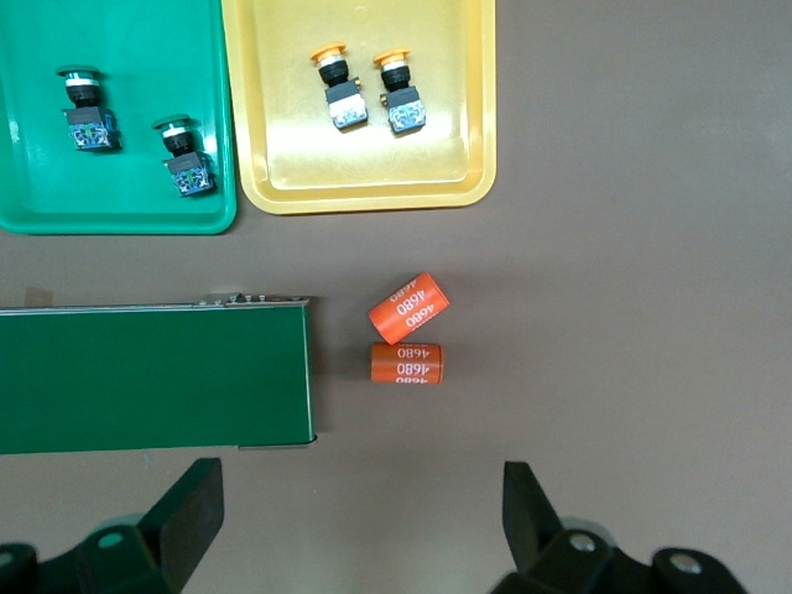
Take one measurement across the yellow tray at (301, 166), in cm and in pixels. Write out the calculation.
True span ≈ 26.6 cm
Opposite edges: (233, 107), (495, 107)
Apparent span = 495 - 233 = 262 px
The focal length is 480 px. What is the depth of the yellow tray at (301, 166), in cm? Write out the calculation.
Distance from the camera = focal length * true span / apparent span = 480 * 26.6 / 262 = 48.7 cm
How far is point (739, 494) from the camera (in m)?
0.62
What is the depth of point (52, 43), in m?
0.48
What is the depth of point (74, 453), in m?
0.57
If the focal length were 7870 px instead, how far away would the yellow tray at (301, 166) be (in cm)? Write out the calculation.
Distance from the camera = focal length * true span / apparent span = 7870 * 26.6 / 262 = 799.0 cm
